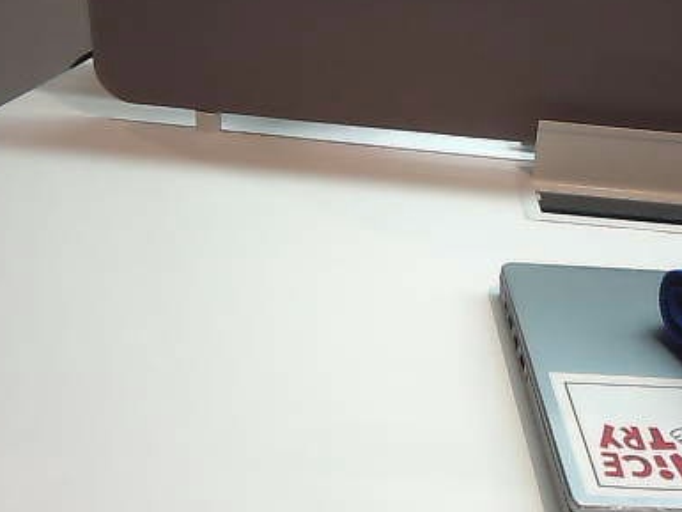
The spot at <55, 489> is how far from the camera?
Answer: 355 millimetres.
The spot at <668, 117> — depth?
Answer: 729 millimetres.
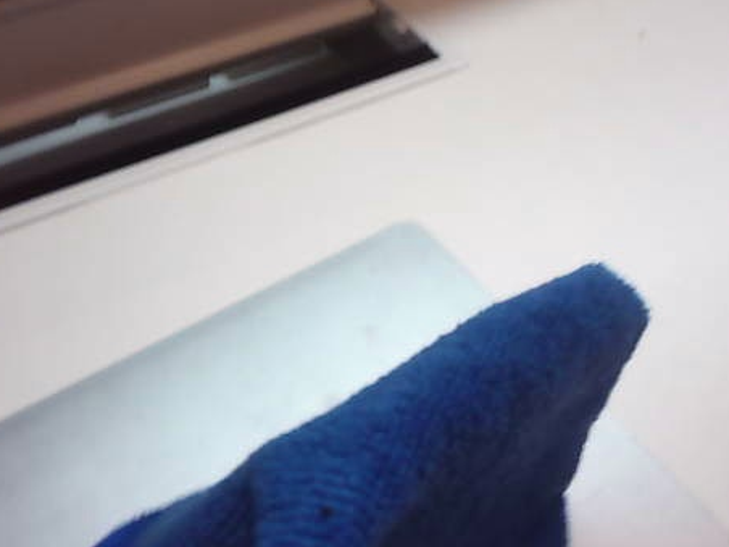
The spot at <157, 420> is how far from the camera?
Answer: 266 millimetres.
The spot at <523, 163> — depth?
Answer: 381 millimetres.
